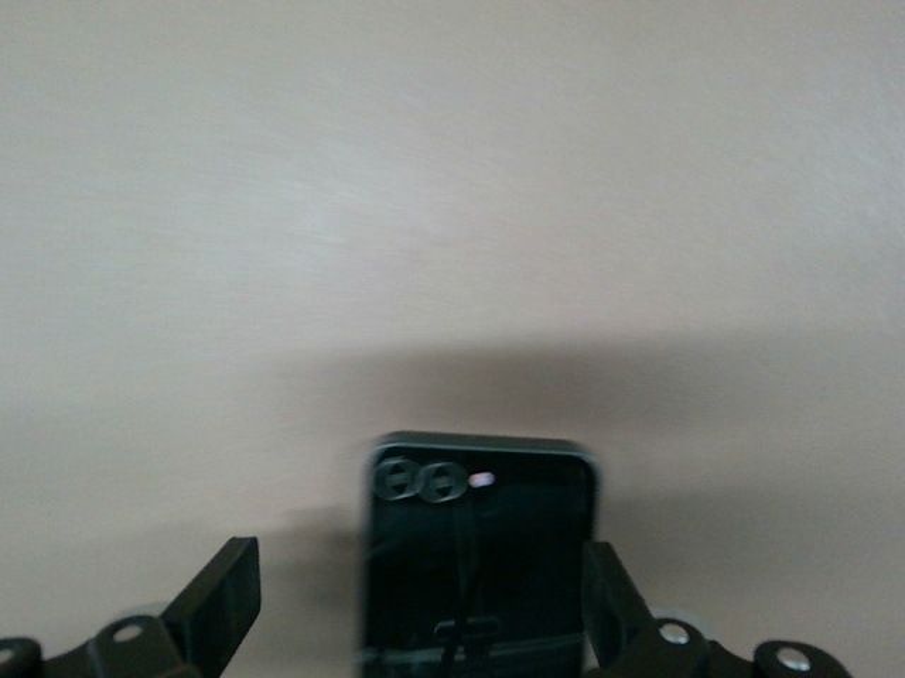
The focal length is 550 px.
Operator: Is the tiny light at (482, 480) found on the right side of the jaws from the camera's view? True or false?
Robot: true
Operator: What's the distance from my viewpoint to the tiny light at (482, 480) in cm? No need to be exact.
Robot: 16
